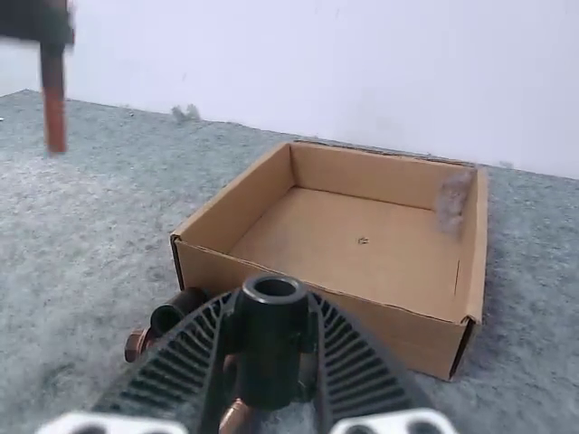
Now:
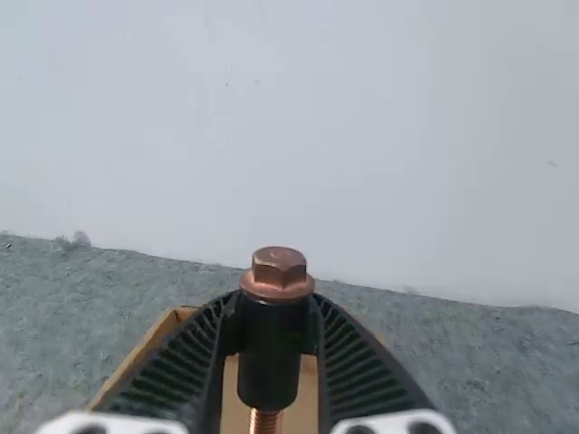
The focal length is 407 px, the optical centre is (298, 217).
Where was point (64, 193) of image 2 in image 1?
[181, 65]
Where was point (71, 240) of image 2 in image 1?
[184, 112]
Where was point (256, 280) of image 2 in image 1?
moved
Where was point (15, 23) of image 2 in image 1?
out of view
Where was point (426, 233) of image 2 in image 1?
[532, 103]
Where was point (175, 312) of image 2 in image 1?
[288, 146]
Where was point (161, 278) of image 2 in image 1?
[264, 143]
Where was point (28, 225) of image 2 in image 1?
[147, 99]
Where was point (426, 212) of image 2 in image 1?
[535, 80]
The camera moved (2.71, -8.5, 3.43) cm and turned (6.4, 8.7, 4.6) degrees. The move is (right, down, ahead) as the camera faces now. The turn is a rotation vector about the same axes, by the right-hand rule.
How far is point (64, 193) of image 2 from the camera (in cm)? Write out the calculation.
Same point in image 1: (181, 65)
Lens distortion: small
With the camera's turn undone = (181, 65) rotated by (-6.4, -8.7, -4.6) degrees = (105, 120)
Shift in y = 120 - 193 = -73 px
Pixels from centre = 120 - 217 = -97 px
Depth = (focal length * move down - pixels from centre * move ahead) / shift = (407 * (-8.5) - (-97) * 3.43) / (-73) = (-3459.5 - (-332.71)) / (-73) = -3126.79 / (-73) = 42.8 cm
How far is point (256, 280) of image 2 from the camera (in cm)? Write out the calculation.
Same point in image 1: it moved, so can't triangulate
Estimated depth ≈ 11.3 cm
